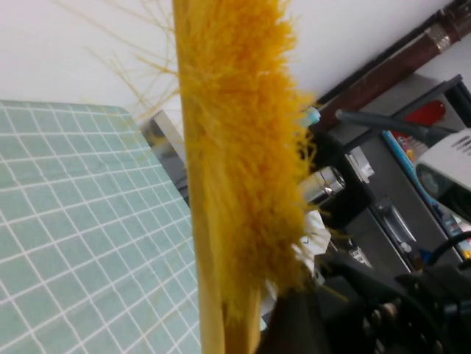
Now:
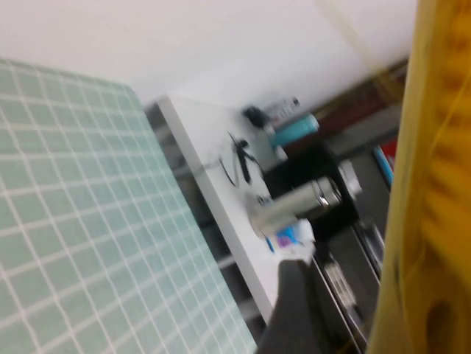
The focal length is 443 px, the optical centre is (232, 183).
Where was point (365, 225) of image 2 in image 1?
[382, 207]
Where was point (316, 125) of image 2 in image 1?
[318, 116]
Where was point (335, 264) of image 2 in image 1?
[358, 249]
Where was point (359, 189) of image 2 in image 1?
[372, 172]
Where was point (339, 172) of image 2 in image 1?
[347, 160]
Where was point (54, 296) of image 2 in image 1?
[62, 313]
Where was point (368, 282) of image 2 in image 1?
[393, 265]
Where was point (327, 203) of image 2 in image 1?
[332, 191]
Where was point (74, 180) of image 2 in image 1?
[73, 202]
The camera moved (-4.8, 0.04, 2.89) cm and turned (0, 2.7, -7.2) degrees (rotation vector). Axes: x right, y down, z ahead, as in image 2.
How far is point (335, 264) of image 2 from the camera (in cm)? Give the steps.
Same point in image 1: (358, 249)
Lens distortion: small
Without the rotation = (358, 249) rotated by (0, -2.7, 7.2) degrees = (327, 262)
Parallax in x = 327 - 335 = -8 px, too small to triangulate
Depth ~ 257.3 cm
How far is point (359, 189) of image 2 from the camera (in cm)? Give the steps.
Same point in image 1: (372, 172)
Lens distortion: small
Without the rotation = (372, 172) rotated by (0, -2.7, 7.2) degrees = (350, 188)
Parallax in x = 350 - 359 = -9 px, too small to triangulate
Depth ~ 274.5 cm
